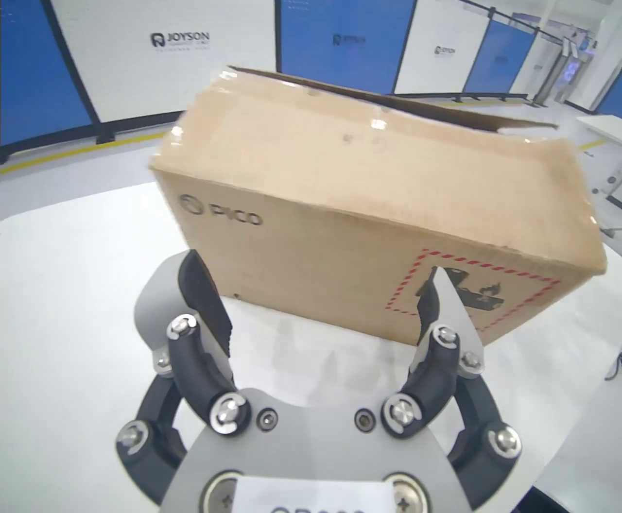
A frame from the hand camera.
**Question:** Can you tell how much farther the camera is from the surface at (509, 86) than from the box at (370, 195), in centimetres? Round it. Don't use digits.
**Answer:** three hundred thirty-seven centimetres

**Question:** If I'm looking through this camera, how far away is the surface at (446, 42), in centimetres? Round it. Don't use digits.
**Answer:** two hundred forty-eight centimetres

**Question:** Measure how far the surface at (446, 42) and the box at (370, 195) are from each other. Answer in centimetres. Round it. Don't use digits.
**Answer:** three hundred sixty-nine centimetres

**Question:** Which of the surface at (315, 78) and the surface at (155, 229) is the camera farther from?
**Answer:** the surface at (315, 78)

